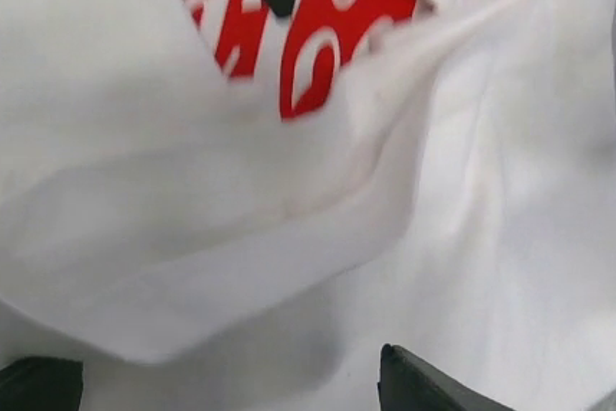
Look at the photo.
In the photo, the logo is found to the right of the gripper.
In the photo, the white cloth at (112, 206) is found to the left of the gripper.
Looking through the camera, the white cloth is about 15.4 centimetres away.
The along-axis distance from the fingertips to the logo works out to 9.7 centimetres.
